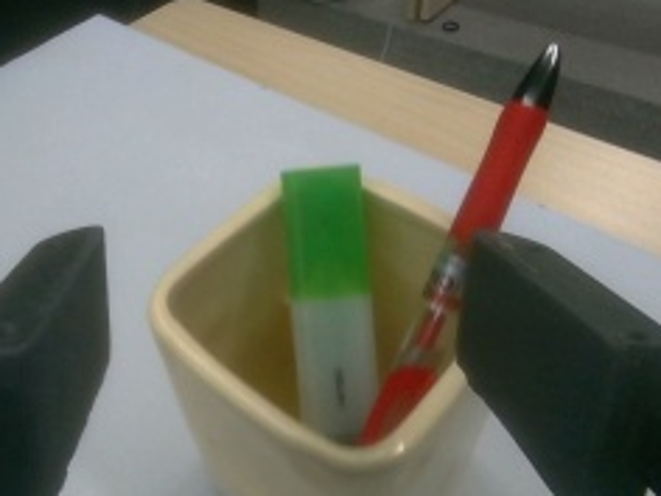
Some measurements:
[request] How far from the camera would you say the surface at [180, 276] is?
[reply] I'd say 16.9 cm.
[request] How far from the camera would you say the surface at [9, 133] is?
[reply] I'd say 39.3 cm.
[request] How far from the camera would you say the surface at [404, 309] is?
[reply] I'd say 21.4 cm.
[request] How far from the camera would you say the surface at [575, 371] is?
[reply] I'd say 7.9 cm.
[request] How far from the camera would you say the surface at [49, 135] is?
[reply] I'd say 39.0 cm.
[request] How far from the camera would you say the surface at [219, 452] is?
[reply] I'd say 19.4 cm.
